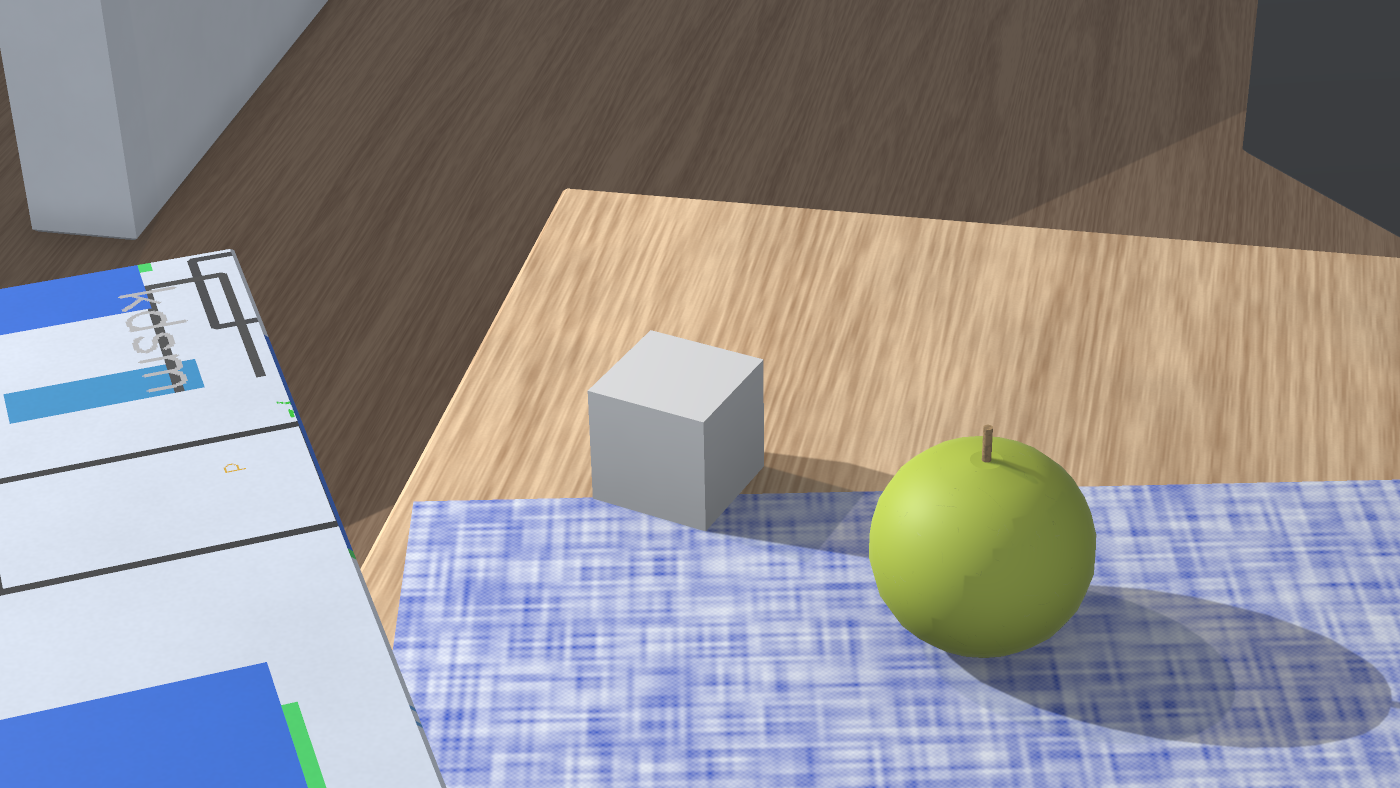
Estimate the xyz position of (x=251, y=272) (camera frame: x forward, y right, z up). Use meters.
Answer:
(2.221, -0.384, 0.104)

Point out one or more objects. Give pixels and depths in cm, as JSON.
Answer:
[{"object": "block", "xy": [677, 429], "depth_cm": 73.3}]

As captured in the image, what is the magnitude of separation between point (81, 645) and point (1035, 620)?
0.357 metres

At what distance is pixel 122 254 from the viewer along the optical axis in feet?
7.388

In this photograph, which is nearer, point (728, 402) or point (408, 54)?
point (728, 402)

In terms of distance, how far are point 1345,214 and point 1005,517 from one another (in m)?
1.693

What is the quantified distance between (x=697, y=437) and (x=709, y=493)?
2.1 cm

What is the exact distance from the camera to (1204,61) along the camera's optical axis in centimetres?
254.1

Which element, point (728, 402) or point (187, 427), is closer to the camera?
point (187, 427)

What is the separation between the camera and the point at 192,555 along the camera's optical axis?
0.377 metres

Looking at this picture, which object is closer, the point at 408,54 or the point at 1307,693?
the point at 1307,693

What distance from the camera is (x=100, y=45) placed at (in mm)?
2170

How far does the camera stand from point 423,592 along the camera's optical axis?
72.5cm

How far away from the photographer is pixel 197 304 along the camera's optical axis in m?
0.438

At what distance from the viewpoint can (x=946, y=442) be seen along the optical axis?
0.692 m

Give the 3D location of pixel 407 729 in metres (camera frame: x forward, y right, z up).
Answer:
(0.343, -0.039, -0.044)

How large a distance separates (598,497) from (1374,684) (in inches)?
8.91

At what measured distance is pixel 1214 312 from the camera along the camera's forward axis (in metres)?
0.848
